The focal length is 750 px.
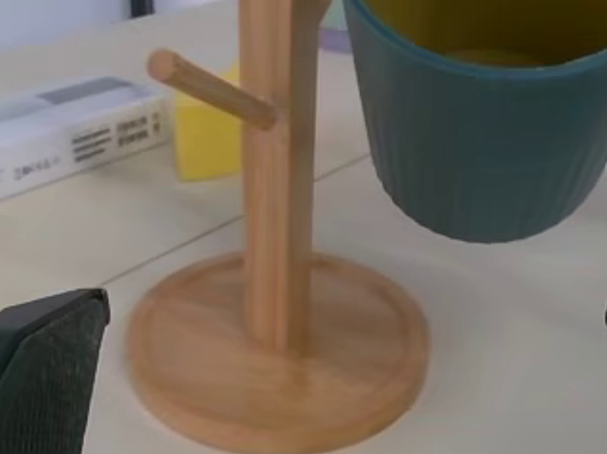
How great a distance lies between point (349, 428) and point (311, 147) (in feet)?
0.34

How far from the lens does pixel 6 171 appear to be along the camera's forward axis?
0.43 meters

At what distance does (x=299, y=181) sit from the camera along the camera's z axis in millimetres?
270

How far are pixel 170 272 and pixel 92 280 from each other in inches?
1.48

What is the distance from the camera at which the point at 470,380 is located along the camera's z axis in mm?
306

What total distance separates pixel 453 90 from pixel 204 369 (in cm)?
17.2

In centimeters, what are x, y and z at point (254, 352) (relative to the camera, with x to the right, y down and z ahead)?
(-2.0, 5.1, 30.2)

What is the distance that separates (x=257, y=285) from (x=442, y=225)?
94mm

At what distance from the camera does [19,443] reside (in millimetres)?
71

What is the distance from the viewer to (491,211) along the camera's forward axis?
0.20 metres

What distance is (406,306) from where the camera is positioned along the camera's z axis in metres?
0.33

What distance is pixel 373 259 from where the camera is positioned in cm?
38.4

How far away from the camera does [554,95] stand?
157 millimetres

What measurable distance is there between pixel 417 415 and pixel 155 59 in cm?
16.5

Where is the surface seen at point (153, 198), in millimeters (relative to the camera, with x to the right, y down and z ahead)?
(-88, -16, 441)

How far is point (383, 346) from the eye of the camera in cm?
30.6

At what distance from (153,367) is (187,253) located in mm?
106

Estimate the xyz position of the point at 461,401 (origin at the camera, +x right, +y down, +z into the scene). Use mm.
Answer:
(62, 69, 294)
